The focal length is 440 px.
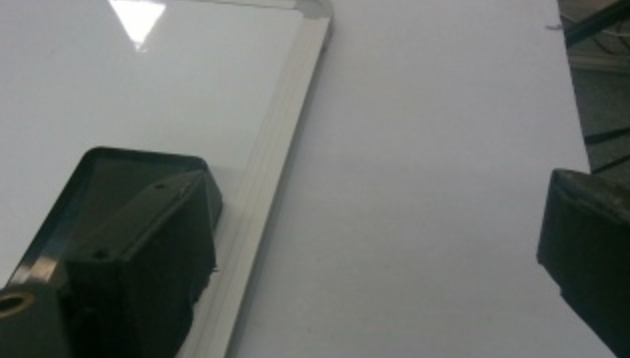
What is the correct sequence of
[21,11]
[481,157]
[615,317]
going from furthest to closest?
[21,11] > [481,157] > [615,317]

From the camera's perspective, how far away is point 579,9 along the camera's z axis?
4.638 ft

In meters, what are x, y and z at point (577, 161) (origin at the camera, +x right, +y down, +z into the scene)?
(0.132, -0.009, 0.209)

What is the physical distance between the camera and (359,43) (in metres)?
0.271

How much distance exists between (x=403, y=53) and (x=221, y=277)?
0.565 feet

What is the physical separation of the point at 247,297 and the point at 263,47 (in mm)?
151

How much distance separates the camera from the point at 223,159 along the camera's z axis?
212 mm

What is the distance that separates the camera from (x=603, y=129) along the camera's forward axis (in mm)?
1185

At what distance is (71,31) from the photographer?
0.279m

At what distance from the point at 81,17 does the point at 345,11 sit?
6.56 inches

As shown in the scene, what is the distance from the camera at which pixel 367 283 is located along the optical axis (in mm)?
176

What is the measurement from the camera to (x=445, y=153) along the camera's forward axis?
8.49 inches

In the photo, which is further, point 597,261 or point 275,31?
point 275,31

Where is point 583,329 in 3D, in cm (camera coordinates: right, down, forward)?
(10.5, 5.9, 15.9)

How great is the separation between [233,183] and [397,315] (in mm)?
93

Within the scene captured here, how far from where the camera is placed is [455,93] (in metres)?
0.241

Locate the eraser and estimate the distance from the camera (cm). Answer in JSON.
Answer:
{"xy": [107, 175], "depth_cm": 16.9}

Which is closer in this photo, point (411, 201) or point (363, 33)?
point (411, 201)
